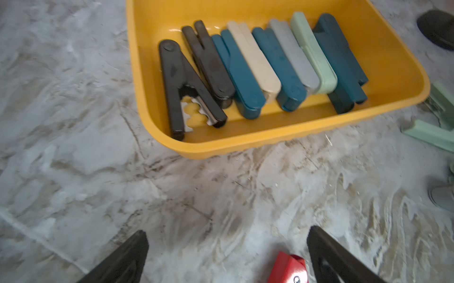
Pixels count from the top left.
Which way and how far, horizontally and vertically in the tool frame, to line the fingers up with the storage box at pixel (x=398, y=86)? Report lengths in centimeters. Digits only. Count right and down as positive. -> [24.5, -5.9]
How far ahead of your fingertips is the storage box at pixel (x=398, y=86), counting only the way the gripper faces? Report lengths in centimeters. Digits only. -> 17.4
